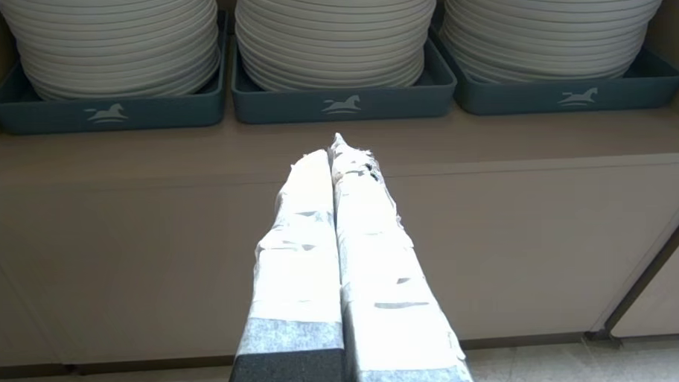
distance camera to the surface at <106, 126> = 51 centimeters.
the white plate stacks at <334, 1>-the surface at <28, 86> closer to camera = The white plate stacks at <334, 1>.
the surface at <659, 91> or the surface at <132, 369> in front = The surface at <659, 91>.
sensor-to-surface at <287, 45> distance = 51 centimeters.
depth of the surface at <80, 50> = 46 centimeters.
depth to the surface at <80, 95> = 49 centimeters.
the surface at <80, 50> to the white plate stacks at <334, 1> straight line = 26 centimeters.
